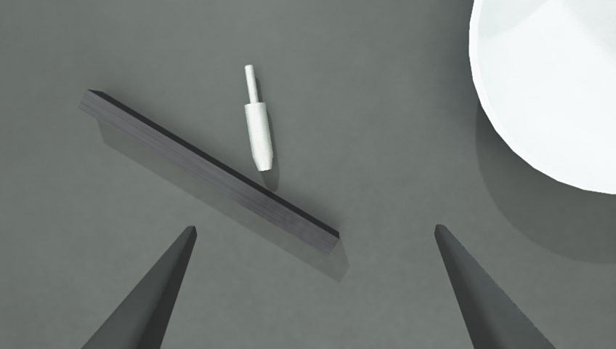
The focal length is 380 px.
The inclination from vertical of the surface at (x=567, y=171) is 31 degrees.
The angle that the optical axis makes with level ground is 82 degrees.
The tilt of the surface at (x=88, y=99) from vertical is 90 degrees.
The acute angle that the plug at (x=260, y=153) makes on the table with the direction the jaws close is 82 degrees.
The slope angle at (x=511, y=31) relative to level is 20 degrees.
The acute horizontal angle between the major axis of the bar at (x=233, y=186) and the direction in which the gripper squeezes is 31 degrees.
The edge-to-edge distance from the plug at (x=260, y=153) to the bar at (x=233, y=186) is 0.007 metres.
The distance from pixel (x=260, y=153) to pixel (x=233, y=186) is 0.020 metres.
